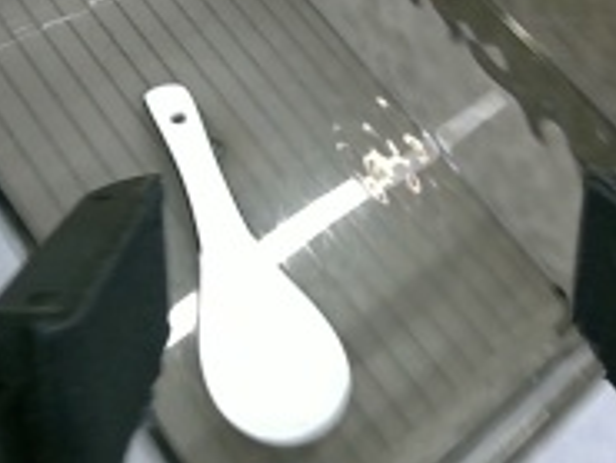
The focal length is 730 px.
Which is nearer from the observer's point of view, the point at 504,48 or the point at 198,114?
the point at 504,48

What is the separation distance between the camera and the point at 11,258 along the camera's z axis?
23.7 centimetres

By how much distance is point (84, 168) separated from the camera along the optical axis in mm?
252

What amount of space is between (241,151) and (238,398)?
0.094 metres

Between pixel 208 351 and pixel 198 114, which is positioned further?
pixel 198 114

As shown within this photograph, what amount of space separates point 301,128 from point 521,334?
4.34 inches

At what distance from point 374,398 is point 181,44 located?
0.492ft

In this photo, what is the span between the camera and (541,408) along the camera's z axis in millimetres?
252

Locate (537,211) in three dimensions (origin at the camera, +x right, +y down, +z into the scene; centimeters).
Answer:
(8.1, -0.7, 25.4)

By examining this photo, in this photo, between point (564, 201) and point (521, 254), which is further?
point (521, 254)

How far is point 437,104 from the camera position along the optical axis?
26.6cm

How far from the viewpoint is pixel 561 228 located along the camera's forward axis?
250 millimetres

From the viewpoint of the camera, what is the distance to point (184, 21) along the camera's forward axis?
0.283m

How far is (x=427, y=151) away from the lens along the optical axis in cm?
28.0

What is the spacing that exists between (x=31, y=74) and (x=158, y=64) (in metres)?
0.046

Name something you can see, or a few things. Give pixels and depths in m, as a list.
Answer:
- white ceramic spoon [254,288]: 0.232 m

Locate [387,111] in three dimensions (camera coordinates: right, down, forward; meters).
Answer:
(0.032, -0.048, 0.284)

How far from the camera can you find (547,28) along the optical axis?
10.40 inches
